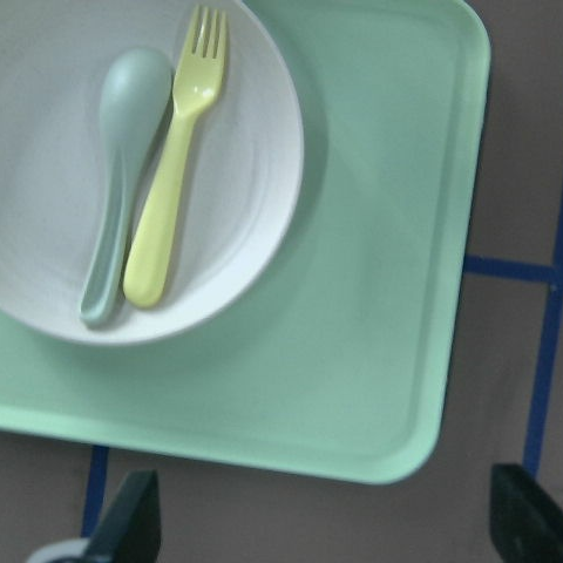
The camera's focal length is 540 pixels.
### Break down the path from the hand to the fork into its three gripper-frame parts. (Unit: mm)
About 58 millimetres to the left, 155 millimetres up and 153 millimetres forward.

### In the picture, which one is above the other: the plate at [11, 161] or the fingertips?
In the picture, the plate at [11, 161] is above the fingertips.

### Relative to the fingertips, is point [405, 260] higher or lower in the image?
Point [405, 260] is higher in the image.

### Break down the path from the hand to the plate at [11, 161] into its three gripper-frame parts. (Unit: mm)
163 millimetres to the left, 110 millimetres up and 151 millimetres forward to get there.

